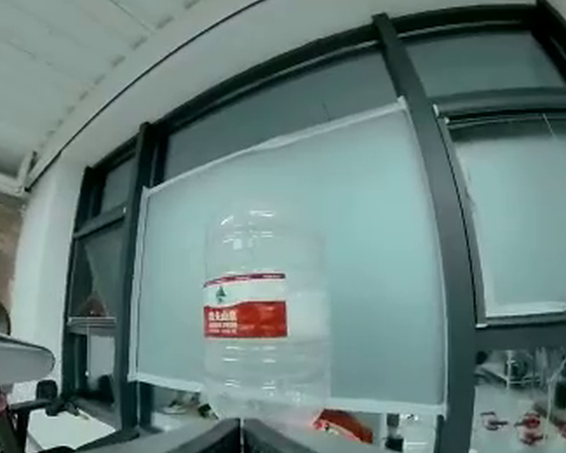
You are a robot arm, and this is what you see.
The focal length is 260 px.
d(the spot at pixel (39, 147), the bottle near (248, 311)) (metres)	3.045
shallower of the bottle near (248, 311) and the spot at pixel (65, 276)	bottle near (248, 311)
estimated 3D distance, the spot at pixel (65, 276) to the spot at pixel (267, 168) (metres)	1.837
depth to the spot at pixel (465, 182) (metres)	0.871
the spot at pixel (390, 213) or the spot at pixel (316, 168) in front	spot at pixel (390, 213)
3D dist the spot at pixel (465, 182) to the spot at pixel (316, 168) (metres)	0.583
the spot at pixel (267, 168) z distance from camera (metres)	1.267
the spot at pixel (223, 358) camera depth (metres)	0.363
